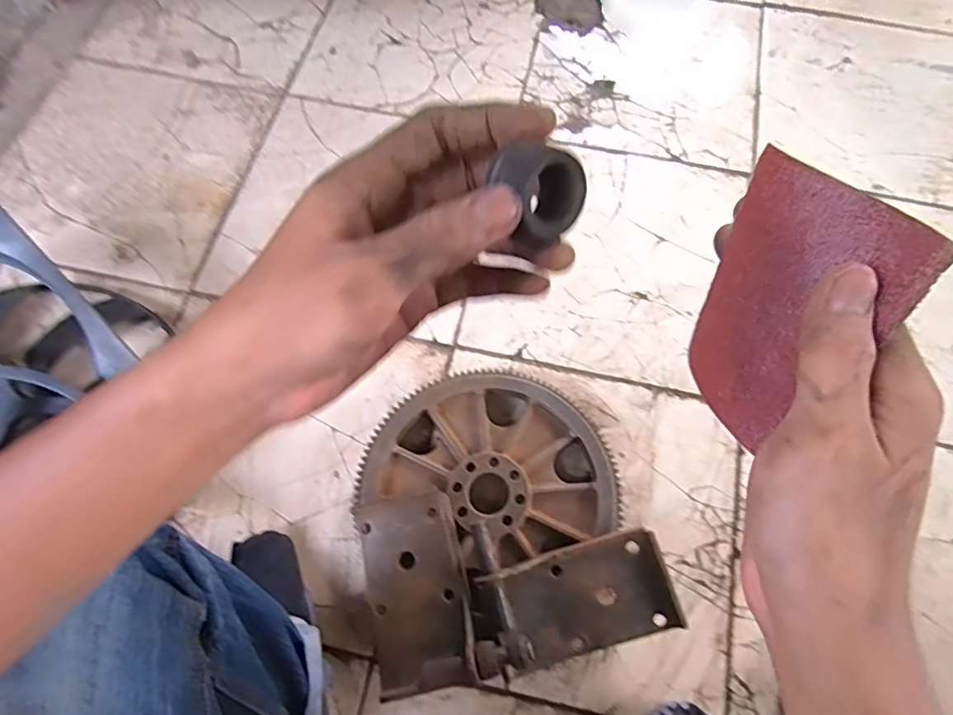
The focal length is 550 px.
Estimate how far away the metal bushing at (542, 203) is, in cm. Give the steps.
Opposite edges: (511, 143), (558, 240)
Physical span ~ 3.7 cm
Span in pixels = sqrt((558 - 511)**2 + (240 - 143)**2) = 108 px
Distance from the camera = focal length * physical span / span in pixels = 550 * 3.7 / 108 = 18.8 cm
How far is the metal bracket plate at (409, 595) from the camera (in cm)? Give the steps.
Opposite edges: (403, 498), (430, 690)
Physical span ~ 21.6 cm
Span in pixels = sqrt((430 - 403)**2 + (690 - 498)**2) = 194 px
Distance from the camera = focal length * physical span / span in pixels = 550 * 21.6 / 194 = 61.2 cm
